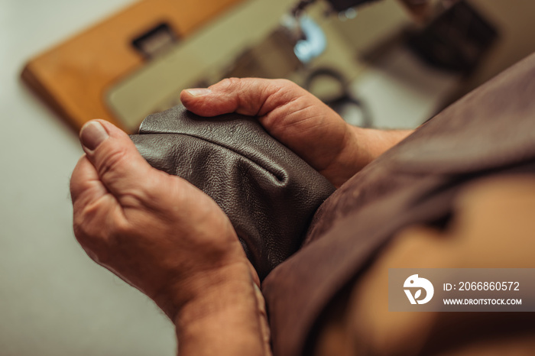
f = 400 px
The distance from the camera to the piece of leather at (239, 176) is 0.267 metres.
